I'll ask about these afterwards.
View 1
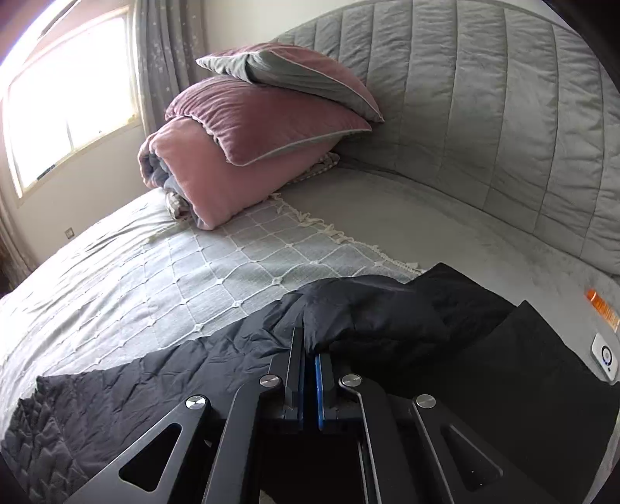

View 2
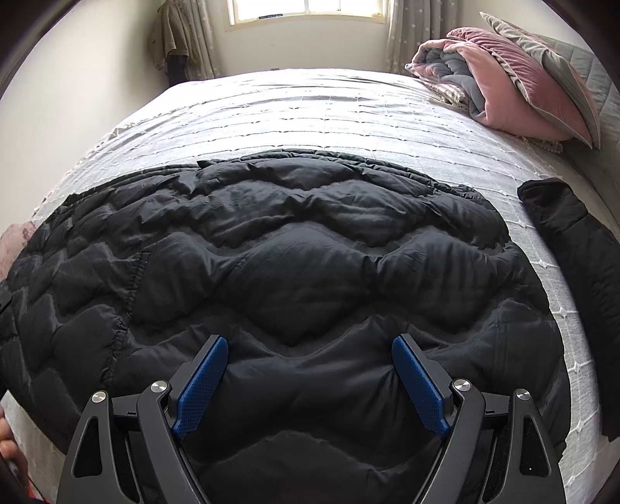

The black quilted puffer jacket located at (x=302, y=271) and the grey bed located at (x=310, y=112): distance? 0.493 metres.
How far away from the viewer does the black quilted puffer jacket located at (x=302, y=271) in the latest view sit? 0.130 metres.
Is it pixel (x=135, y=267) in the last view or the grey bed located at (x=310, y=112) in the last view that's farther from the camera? The grey bed located at (x=310, y=112) in the last view.
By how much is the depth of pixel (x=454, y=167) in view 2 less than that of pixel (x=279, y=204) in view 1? 0.293 metres.
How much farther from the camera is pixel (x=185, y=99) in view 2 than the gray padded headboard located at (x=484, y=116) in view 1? 0.345 metres.
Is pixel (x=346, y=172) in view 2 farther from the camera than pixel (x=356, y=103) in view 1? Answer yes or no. No.
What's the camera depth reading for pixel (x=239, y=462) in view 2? 0.087 metres.
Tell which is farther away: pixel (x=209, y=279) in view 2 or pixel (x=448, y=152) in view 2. Pixel (x=448, y=152) in view 2.
